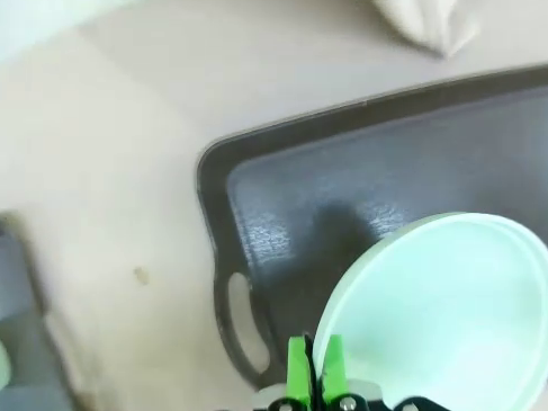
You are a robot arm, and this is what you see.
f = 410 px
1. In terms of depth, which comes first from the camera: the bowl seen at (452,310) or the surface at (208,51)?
The bowl seen at (452,310).
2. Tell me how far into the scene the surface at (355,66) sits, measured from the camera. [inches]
13.0 in.
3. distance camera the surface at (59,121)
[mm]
306 mm.
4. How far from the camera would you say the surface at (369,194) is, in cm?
32.6 cm.
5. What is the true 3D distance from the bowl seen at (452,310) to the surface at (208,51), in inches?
10.5 in.
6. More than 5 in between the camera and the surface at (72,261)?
Yes.
